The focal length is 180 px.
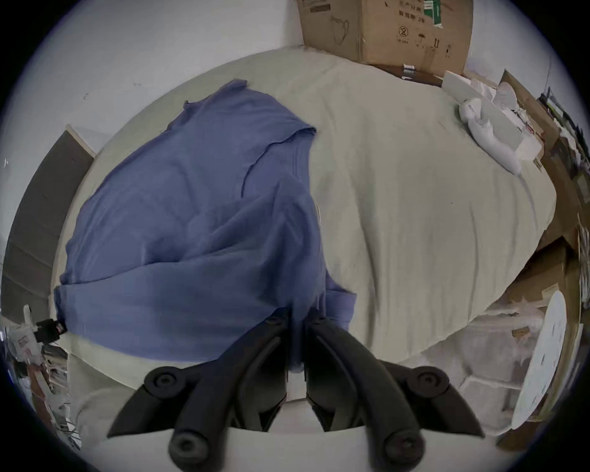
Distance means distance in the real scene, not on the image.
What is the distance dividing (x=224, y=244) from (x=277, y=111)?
0.679 feet

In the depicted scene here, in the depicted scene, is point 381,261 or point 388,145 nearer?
point 381,261

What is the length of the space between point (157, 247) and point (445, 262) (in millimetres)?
285

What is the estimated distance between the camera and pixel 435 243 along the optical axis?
0.412 ft

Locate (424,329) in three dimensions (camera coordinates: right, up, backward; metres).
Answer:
(0.101, -0.073, -0.103)

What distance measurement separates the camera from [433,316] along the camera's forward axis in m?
0.10

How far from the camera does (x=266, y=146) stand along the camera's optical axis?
0.19 meters

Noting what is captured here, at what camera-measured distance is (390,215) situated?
14.2 cm

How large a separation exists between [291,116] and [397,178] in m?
0.16

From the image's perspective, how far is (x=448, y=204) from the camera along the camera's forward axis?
13.7 centimetres

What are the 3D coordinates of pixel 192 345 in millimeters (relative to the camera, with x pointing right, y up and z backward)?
(-88, -94, -118)

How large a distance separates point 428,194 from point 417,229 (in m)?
0.05

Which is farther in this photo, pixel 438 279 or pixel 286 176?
pixel 286 176

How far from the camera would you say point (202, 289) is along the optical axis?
135mm

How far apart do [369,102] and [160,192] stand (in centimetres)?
34.2

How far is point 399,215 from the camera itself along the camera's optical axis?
0.460 ft

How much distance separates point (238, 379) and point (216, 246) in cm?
12.3

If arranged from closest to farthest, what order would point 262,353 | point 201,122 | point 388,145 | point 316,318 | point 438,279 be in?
point 262,353
point 316,318
point 438,279
point 388,145
point 201,122

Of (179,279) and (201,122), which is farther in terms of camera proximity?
(201,122)

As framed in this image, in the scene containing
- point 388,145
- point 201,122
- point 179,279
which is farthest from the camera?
point 201,122

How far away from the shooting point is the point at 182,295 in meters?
0.13

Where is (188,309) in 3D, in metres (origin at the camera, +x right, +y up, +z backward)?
(-0.093, -0.064, -0.129)

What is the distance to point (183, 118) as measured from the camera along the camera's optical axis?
0.855 ft
